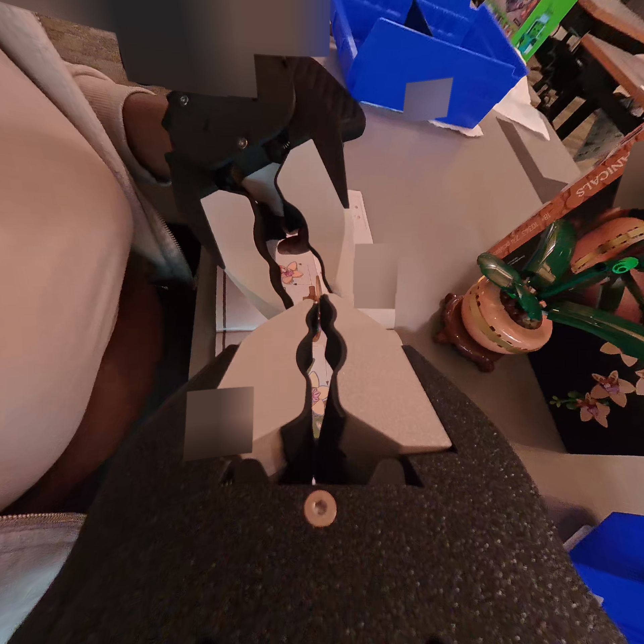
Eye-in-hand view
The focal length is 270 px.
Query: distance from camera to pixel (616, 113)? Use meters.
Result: approx. 1.420 m
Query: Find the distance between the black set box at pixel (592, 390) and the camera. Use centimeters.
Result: approx. 26.5 cm
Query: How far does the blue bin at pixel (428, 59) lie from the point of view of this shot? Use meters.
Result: approx. 0.398 m
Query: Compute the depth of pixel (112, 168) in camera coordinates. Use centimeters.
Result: approx. 19.7 cm
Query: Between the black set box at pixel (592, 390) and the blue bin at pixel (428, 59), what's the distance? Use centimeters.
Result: approx. 48.6 cm
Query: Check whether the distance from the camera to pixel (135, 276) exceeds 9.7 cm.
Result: yes
